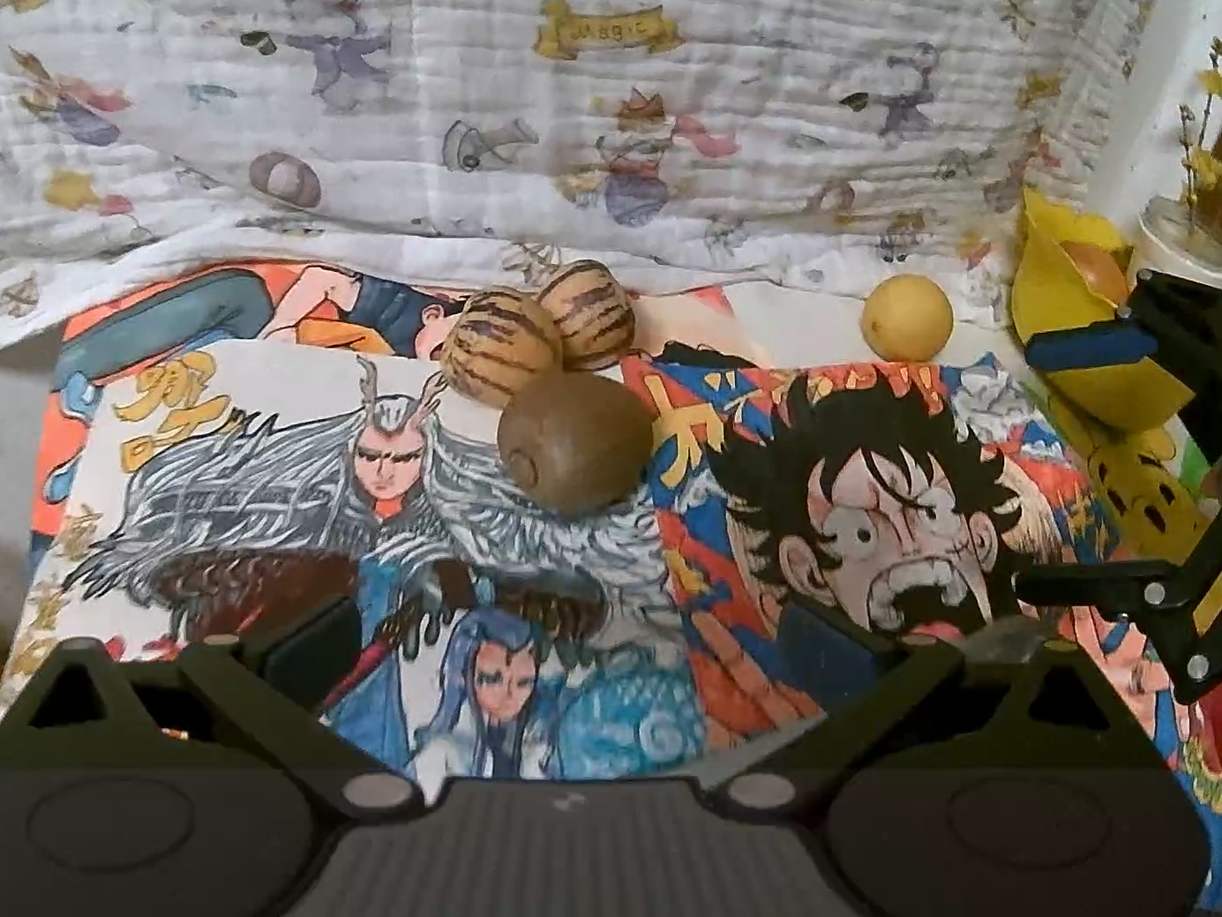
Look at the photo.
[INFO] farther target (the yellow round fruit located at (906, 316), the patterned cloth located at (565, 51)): The yellow round fruit.
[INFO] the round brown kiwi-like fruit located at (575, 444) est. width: 6 cm.
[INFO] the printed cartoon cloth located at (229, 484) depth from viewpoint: 24 cm.
